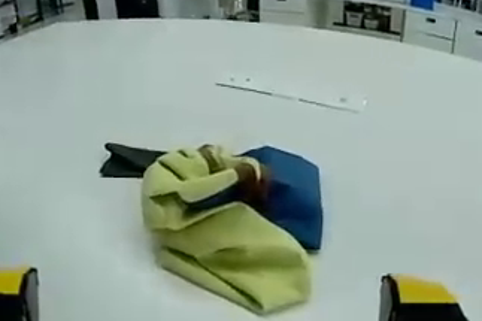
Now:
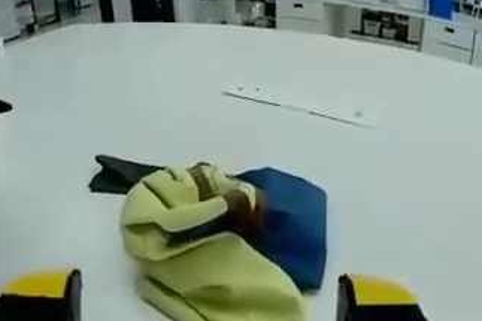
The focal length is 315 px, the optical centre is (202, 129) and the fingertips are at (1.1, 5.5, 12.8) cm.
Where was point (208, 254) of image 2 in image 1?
[220, 222]
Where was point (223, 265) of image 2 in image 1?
[234, 230]
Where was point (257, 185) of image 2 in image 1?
[260, 161]
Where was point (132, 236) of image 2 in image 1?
[155, 207]
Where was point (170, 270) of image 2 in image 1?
[187, 238]
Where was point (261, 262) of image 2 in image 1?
[268, 226]
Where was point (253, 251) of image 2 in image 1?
[260, 217]
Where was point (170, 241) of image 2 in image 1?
[186, 211]
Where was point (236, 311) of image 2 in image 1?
[249, 270]
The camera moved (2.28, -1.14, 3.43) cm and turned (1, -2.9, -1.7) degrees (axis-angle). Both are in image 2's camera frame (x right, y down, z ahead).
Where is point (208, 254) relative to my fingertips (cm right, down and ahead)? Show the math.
Match in image 1: (220, 222)
Lens distortion: too large to triangulate
Depth ≈ 23.2 cm
Right of the camera ≈ 0.4 cm
Down from the camera ≈ 9.8 cm
Offset = (right, down, depth) - fingertips = (0.4, 9.8, 23.2) - (1.1, 5.5, 12.8) = (-0.7, 4.3, 10.4) cm
Between the fingers? no
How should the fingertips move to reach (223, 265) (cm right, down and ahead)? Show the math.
Match in image 1: (234, 230)
Lens distortion: too large to triangulate
Depth ≈ 22.4 cm
Right of the camera ≈ 1.6 cm
Down from the camera ≈ 10.3 cm
Offset = (right, down, depth) - fingertips = (1.6, 10.3, 22.4) - (1.1, 5.5, 12.8) = (0.5, 4.8, 9.6) cm
Between the fingers? no
